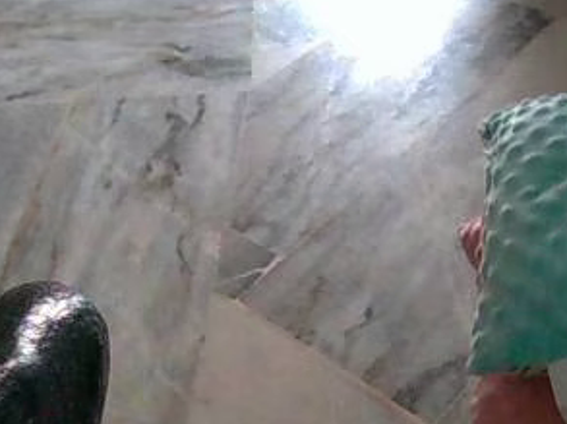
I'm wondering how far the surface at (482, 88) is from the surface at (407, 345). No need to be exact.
58 centimetres.
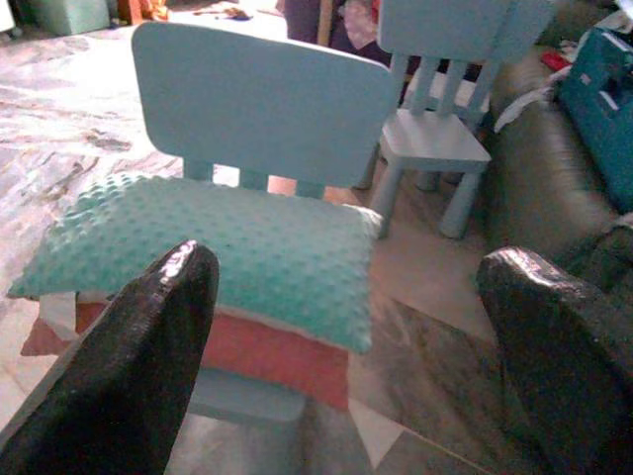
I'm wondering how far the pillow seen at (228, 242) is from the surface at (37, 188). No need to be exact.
109 centimetres.
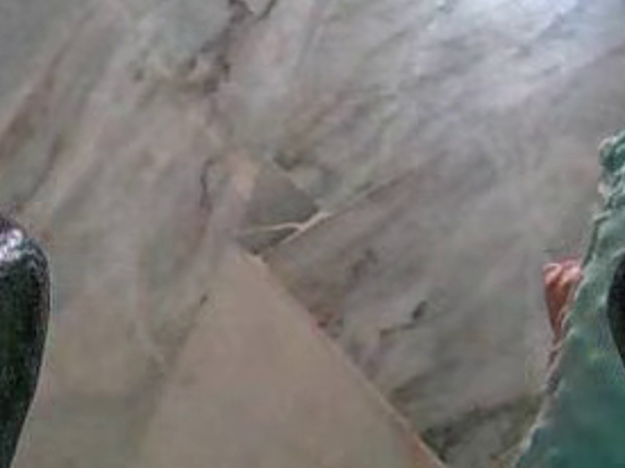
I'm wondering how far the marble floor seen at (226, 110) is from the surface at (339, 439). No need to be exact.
46 centimetres.
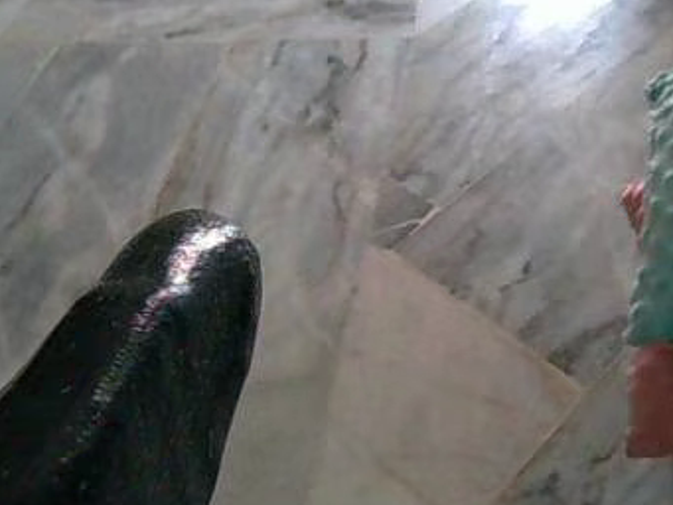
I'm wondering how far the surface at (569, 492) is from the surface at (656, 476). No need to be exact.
9 centimetres.
